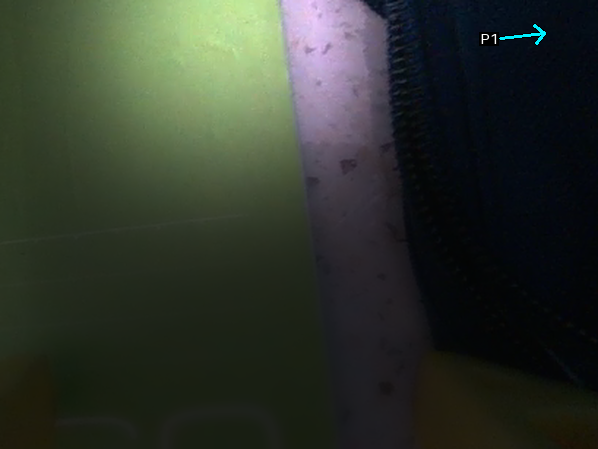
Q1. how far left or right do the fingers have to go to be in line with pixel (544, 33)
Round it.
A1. Right by 2 in

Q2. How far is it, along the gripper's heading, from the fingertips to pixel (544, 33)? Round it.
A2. 1 in

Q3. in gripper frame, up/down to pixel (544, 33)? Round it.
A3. Up by 2 in

